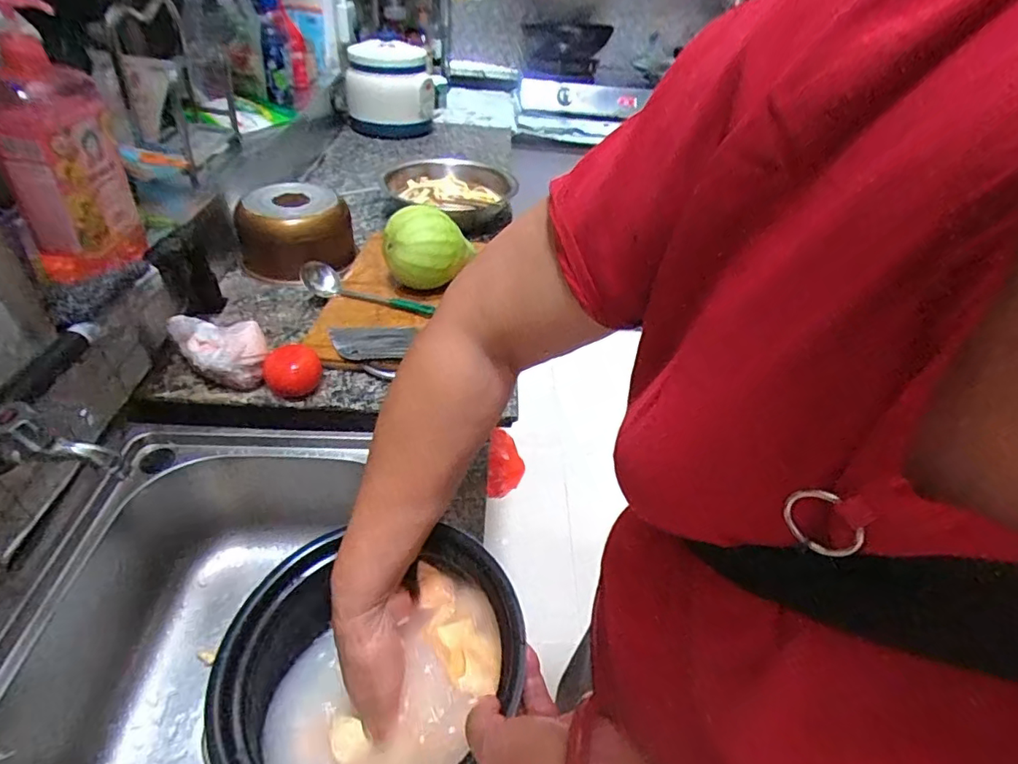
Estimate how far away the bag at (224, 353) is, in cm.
69.9
